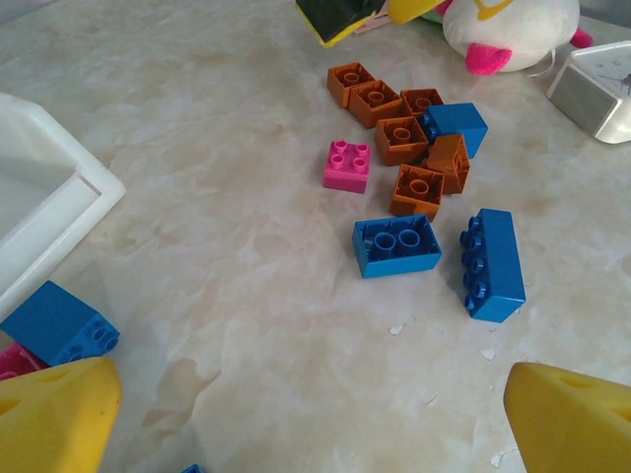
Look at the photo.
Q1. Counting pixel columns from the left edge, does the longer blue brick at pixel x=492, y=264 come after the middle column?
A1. yes

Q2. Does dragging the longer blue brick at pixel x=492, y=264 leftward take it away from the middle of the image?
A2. no

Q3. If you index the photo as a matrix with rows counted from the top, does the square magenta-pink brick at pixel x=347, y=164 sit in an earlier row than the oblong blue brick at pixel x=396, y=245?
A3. yes

